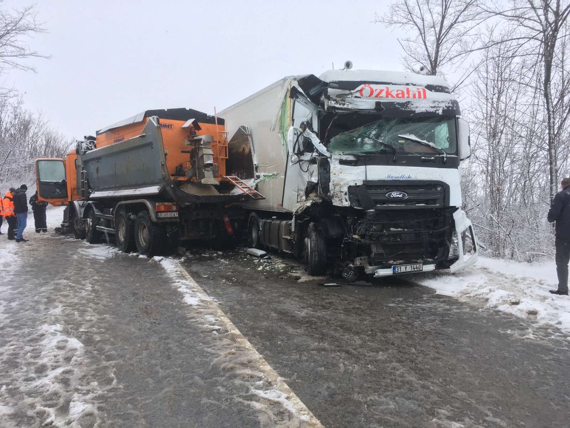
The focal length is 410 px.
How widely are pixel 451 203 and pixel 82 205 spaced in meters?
12.3

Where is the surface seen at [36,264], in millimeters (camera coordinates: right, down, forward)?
(-5350, 1085, 8914)

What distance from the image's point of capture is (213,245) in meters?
11.2

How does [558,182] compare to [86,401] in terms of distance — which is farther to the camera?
[558,182]

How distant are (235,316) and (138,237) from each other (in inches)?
236

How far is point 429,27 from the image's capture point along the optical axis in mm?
13984

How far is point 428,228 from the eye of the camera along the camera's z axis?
6.61 m

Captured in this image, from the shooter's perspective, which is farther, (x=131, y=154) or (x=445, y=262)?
(x=131, y=154)

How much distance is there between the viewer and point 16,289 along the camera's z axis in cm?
656

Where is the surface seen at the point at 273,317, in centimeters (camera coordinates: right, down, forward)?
(-14, 127, 506)

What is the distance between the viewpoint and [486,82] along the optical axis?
1237 cm

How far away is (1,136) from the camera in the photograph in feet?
84.8

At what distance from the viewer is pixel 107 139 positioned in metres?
12.0

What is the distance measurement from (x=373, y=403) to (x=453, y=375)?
90 cm

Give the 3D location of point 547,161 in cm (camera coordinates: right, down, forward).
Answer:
(712, -143, 1123)

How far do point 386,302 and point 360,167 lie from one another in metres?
2.01

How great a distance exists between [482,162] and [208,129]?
8.29 metres

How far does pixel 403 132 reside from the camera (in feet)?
21.8

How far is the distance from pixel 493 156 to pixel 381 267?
7934 millimetres

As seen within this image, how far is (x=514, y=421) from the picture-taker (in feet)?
9.05

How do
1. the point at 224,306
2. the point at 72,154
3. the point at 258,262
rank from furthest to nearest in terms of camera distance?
the point at 72,154, the point at 258,262, the point at 224,306

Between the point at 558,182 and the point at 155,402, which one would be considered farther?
the point at 558,182

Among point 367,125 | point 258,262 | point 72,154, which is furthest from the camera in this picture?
point 72,154
